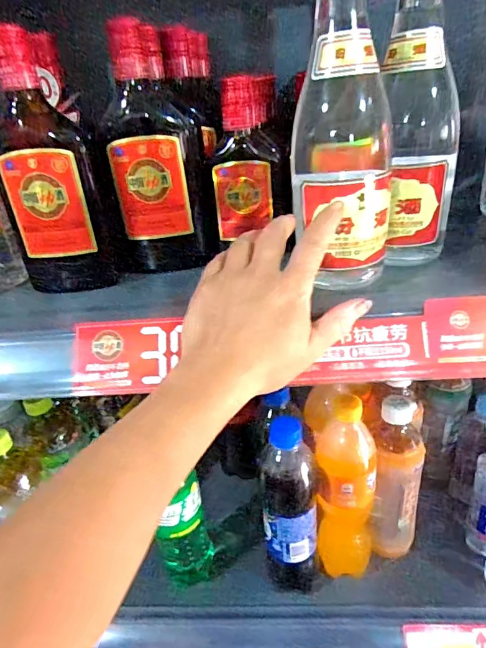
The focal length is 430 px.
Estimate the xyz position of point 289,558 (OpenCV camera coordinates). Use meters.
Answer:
(0.050, 0.253, 0.466)

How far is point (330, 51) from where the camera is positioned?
11.20 inches

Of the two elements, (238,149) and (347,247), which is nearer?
(347,247)

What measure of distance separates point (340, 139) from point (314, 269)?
0.325 feet

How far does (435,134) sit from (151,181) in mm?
235

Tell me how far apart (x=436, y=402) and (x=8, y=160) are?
0.550 metres

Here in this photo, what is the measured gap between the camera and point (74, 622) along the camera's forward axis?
0.207m

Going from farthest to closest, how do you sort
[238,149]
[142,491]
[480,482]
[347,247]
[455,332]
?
[480,482], [238,149], [347,247], [455,332], [142,491]

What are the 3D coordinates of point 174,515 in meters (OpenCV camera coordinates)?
(-0.072, 0.202, 0.454)

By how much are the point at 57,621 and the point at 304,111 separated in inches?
13.14

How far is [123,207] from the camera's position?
386 millimetres

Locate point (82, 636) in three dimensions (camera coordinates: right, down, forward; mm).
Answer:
(-79, 153, 211)

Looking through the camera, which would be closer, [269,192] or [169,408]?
[169,408]

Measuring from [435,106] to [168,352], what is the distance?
0.276 meters

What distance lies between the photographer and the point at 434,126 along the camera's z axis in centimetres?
33.7

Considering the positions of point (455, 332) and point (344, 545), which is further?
point (344, 545)

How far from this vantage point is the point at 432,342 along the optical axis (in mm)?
289

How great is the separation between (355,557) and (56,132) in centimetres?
53.4

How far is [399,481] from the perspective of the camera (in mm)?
476

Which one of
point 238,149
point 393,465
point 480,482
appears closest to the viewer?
point 238,149

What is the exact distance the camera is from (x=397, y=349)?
29.0cm

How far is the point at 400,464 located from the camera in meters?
0.462

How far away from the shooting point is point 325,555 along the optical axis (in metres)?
0.510
